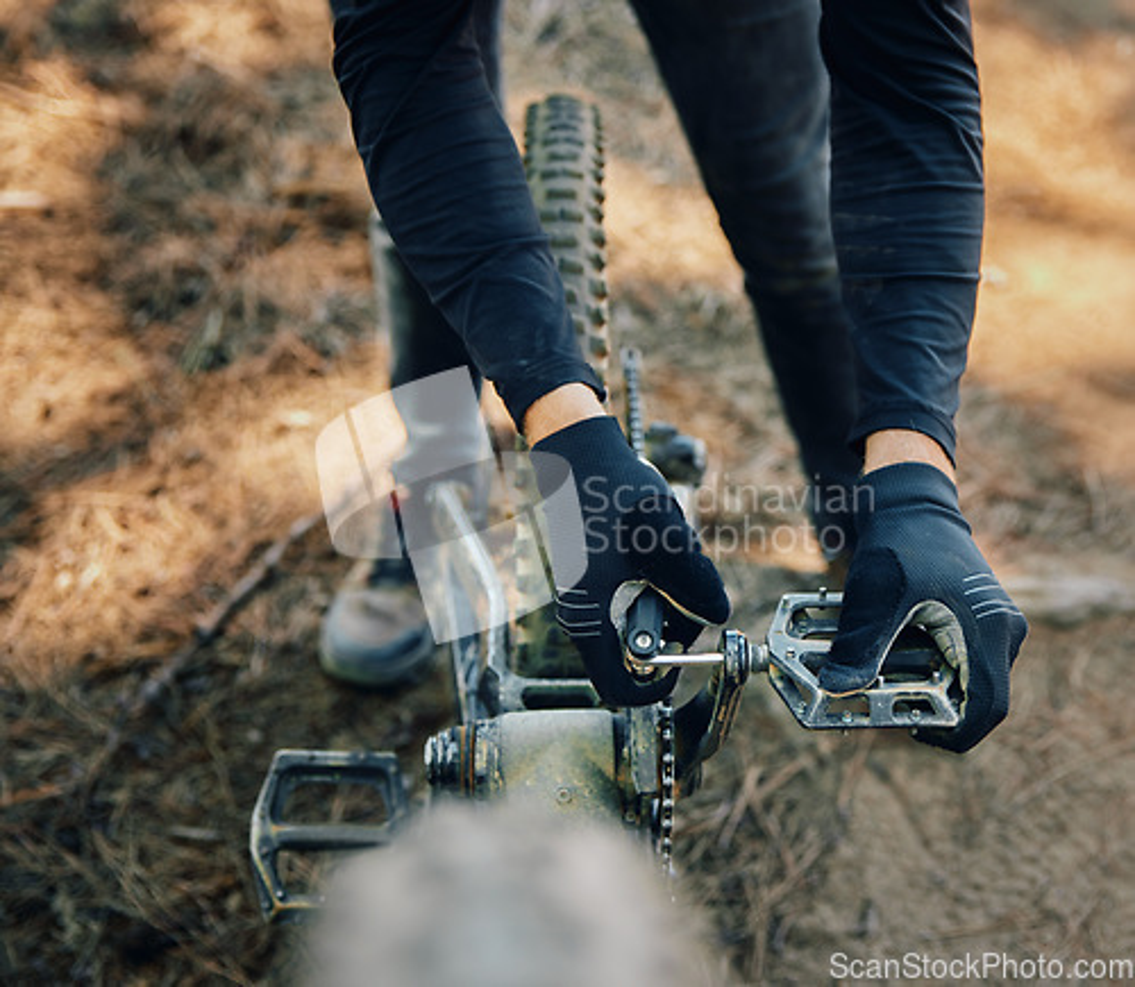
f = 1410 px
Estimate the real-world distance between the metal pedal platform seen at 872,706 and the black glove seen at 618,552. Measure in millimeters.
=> approx. 173 mm
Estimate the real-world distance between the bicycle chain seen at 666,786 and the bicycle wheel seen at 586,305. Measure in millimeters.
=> approx. 401 mm
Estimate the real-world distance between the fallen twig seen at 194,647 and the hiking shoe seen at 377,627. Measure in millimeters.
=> approx. 172 mm
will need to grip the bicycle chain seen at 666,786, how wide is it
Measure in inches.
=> approx. 0.3 in
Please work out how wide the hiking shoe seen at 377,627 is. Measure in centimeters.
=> approx. 11.8 cm
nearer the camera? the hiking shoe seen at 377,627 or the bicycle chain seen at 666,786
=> the bicycle chain
